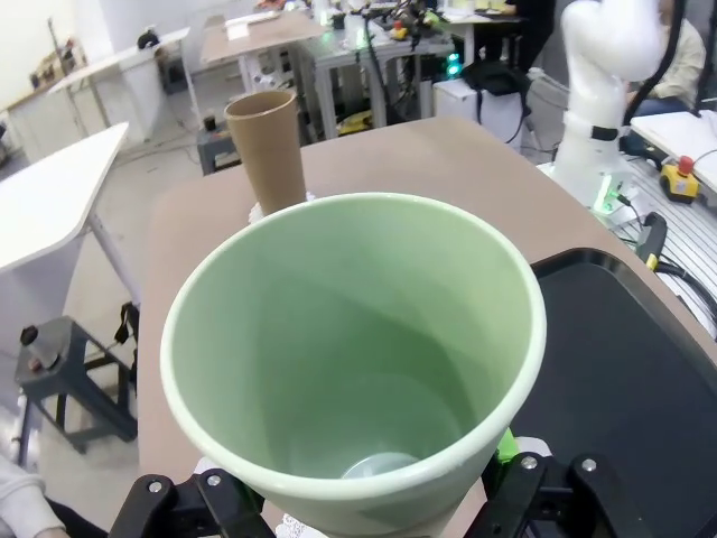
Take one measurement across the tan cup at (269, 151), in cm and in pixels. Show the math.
Real span ≈ 7.5 cm
Edge pixels: (238, 155), (300, 148)
Apparent span = √((300 - 238)² + (155 - 148)²) = 62 px
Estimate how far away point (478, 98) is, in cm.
181.1
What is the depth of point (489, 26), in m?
1.910
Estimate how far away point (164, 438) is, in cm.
32.4
